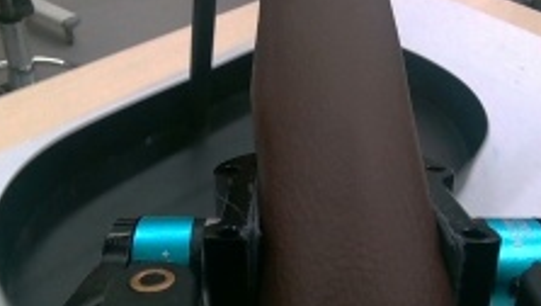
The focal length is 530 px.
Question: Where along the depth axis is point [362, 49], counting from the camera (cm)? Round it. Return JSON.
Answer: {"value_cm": 12}

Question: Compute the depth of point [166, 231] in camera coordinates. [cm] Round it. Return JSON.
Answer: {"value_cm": 9}

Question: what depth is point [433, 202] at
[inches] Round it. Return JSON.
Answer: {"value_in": 4}

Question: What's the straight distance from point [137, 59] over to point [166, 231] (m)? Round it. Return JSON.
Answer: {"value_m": 0.34}

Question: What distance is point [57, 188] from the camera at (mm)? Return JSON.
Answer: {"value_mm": 253}

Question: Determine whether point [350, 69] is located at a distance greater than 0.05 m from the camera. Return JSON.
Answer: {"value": true}

